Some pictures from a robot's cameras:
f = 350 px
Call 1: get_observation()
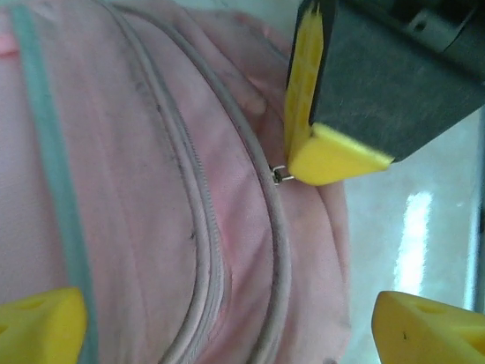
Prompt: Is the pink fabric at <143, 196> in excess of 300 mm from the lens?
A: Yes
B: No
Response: B

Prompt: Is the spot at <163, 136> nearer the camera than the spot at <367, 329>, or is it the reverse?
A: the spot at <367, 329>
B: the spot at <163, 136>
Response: B

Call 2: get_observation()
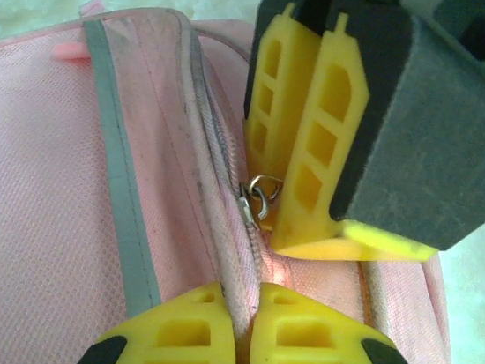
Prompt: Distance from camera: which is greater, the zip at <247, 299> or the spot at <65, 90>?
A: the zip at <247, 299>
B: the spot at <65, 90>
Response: B

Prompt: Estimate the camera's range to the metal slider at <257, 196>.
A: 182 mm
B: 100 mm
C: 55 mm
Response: B

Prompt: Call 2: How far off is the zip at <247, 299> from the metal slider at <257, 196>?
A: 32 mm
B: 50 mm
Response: A

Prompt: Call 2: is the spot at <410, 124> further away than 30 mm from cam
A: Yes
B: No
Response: A

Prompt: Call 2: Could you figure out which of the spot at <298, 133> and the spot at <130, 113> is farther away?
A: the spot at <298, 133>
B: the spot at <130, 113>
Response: B

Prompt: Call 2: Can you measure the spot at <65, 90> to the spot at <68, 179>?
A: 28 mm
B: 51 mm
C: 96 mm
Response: B

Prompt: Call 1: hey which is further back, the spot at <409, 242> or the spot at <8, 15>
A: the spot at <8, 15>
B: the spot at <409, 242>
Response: B

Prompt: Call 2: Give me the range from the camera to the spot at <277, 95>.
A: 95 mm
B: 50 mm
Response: A

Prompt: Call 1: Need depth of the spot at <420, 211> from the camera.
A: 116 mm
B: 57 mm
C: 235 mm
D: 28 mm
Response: C

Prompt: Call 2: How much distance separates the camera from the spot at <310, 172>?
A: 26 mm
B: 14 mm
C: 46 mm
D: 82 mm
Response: D

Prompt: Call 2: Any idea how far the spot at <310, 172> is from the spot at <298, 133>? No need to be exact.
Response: 10 mm

